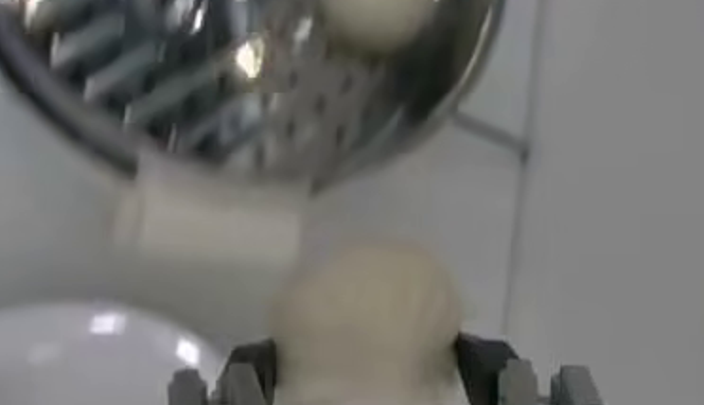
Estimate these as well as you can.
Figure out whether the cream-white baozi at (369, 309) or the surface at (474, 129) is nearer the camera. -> the cream-white baozi at (369, 309)
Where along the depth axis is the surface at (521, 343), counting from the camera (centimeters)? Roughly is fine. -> 60 cm
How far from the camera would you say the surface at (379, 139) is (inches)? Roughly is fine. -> 14 in
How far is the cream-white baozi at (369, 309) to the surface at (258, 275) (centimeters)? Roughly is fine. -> 30 cm
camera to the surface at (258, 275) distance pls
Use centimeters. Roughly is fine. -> 51 cm
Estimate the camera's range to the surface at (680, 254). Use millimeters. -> 485 mm
